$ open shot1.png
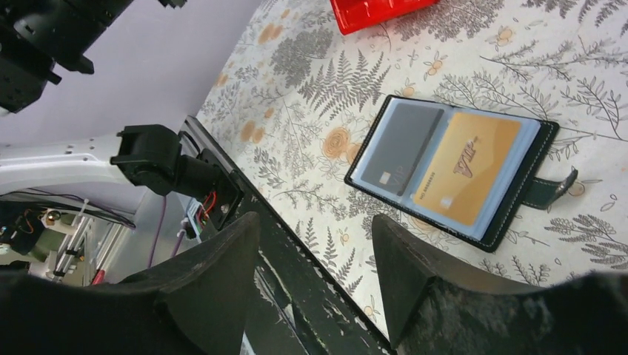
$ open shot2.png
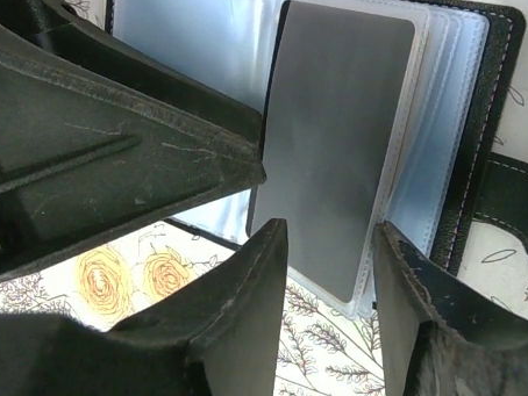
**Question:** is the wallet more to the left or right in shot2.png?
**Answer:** right

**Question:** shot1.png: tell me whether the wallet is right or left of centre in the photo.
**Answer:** right

